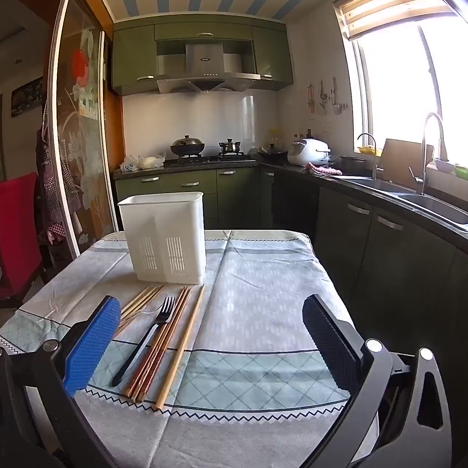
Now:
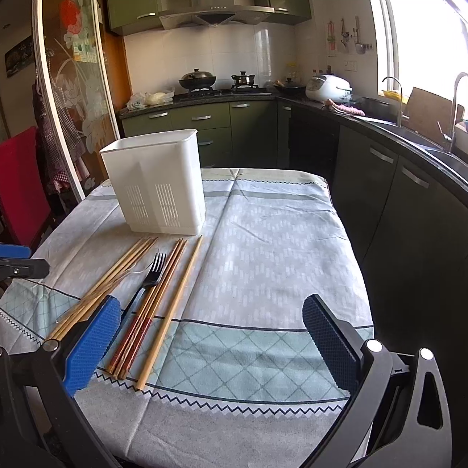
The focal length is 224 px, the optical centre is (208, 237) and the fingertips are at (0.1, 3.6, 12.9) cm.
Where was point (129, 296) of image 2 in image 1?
[142, 333]
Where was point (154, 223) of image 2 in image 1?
[161, 273]
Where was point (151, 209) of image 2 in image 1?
[160, 259]
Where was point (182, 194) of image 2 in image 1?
[190, 247]
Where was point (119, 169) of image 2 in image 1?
[134, 221]
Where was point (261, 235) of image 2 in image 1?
[255, 283]
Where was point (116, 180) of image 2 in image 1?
[130, 231]
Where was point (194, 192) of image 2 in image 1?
[199, 246]
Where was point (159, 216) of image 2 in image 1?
[167, 266]
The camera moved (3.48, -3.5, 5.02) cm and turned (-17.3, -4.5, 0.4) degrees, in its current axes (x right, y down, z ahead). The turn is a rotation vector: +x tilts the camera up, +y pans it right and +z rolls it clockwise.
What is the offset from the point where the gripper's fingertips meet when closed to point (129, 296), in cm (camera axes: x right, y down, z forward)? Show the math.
In image 1: (142, 333)
Lens distortion: too large to triangulate
Depth ≈ 28.3 cm
Right of the camera ≈ -10.7 cm
Down from the camera ≈ 8.0 cm
Offset = (right, down, depth) - fingertips = (-10.7, 8.0, 28.3) - (0.1, 3.6, 12.9) = (-10.8, 4.4, 15.4) cm
Is that point where the fingertips would close? no
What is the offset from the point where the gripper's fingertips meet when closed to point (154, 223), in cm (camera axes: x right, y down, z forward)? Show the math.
In image 1: (161, 273)
Lens distortion: small
With the camera's turn undone = (161, 273) rotated by (17.3, 4.5, -0.4) degrees = (179, 205)
Shift in x = 179 - 154 = 25 px
Pixels from centre = 179 - 208 = -29 px
Depth = (focal length × move right - pixels from centre × move ahead) / shift = (224 × 3.48 - (-29) × 5.02) / 25 = (779.52 - (-145.58)) / 25 = 925.1 / 25 = 37.0 cm
Right of the camera = (x - centre x) × depth / focal length = (154 - 208) × 37.0 / 224 = -8.9 cm
Down from the camera = (y - centre y) × depth / focal length = (223 - 237) × 37.0 / 224 = -2.3 cm
Offset = (right, down, depth) - fingertips = (-8.9, -2.3, 37.0) - (0.1, 3.6, 12.9) = (-9.0, -5.9, 24.1) cm
Is that point where the fingertips would close? no
